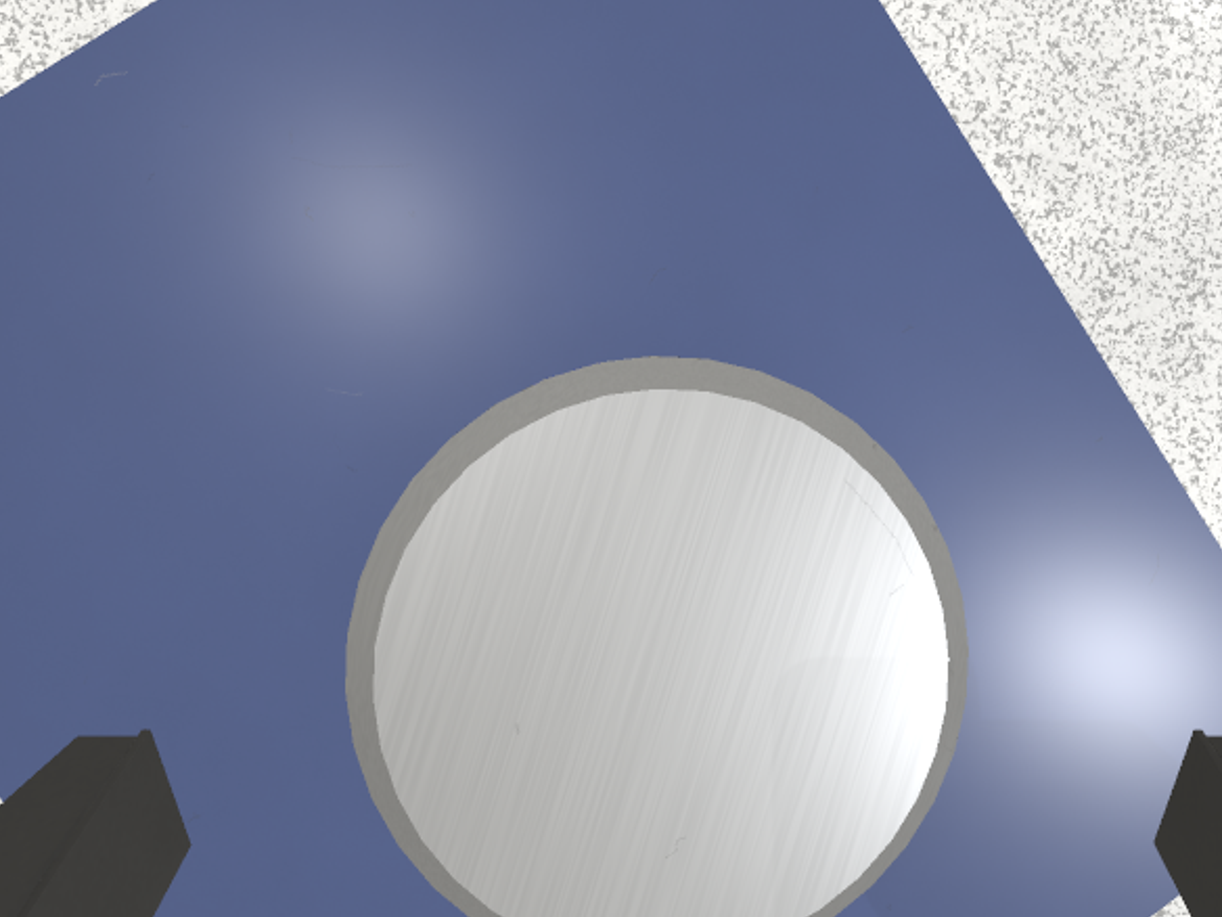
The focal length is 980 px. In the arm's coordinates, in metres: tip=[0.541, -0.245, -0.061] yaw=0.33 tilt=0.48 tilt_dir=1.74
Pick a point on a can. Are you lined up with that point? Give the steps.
Can: pixel (655, 666)
Where the gripper would land: (670, 753)
Error right in the picture: about -0.002 m
Error up in the picture: about 0.010 m
Picture right, in the arm's axes = (cos(yaw), sin(yaw)) = (cos(0.33), sin(0.33)) = (0.946, 0.324)
Picture up, in the arm's axes = (-sin(yaw), cos(yaw)) = (-0.324, 0.946)
Move = error right * picture right + error up * picture up = -0.002 * (0.946, 0.324) + 0.010 * (-0.324, 0.946) = (-0.005, 0.009) m
Target = tip + move = (0.541, -0.245) + (-0.005, 0.009) = (0.536, -0.236) m
Distance to move = sqrt((-0.005)^2 + 0.009^2) = 0.010 m
Lined up (within 0.02 m)? 0.010 < 0.02, so yes
